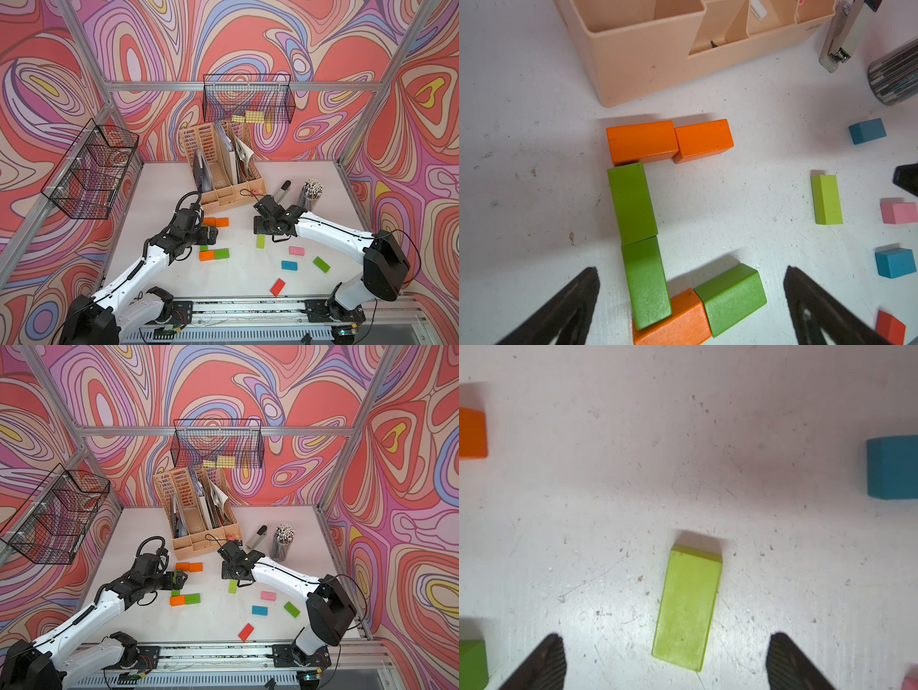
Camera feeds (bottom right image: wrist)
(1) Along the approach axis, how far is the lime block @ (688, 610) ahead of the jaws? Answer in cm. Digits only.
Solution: 6.1
